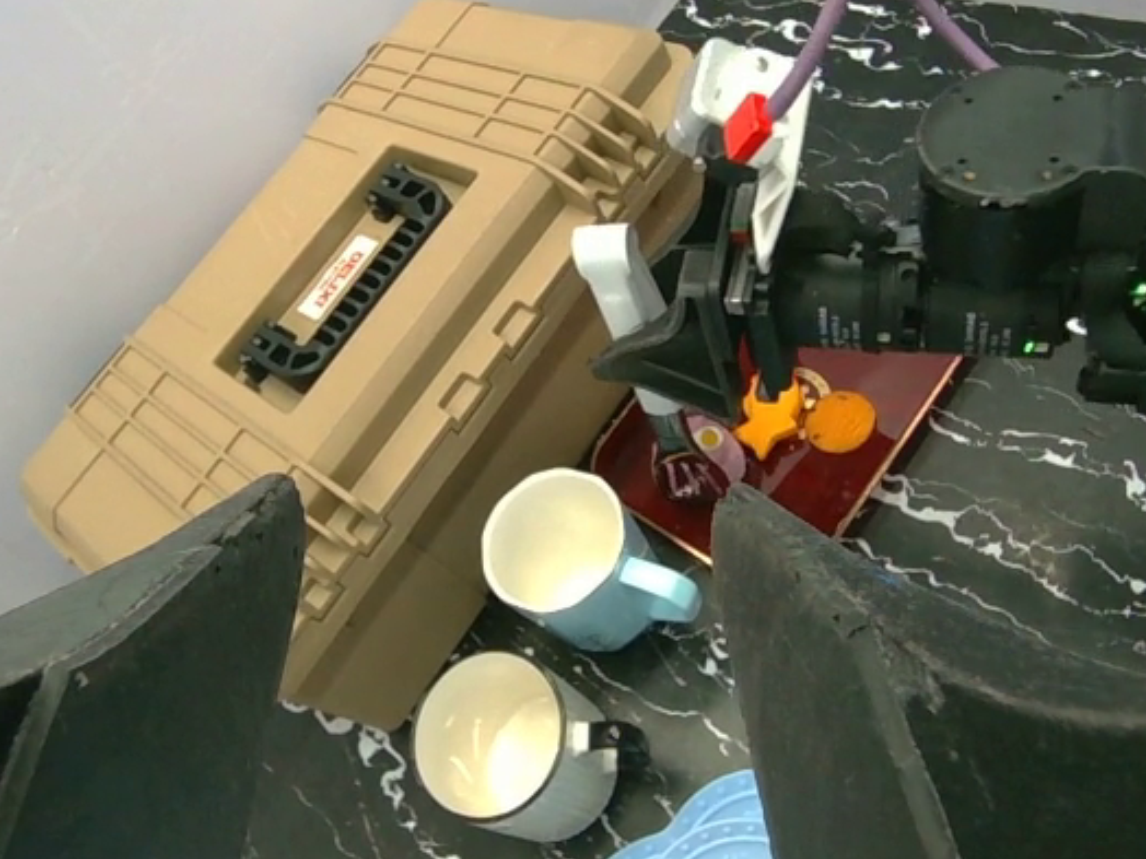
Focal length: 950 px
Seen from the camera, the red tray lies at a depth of 57.5 centimetres.
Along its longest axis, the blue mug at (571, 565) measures 11.0 centimetres.
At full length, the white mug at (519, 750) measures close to 11.8 centimetres.
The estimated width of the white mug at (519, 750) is 8.2 centimetres.
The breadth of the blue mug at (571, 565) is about 7.4 centimetres.
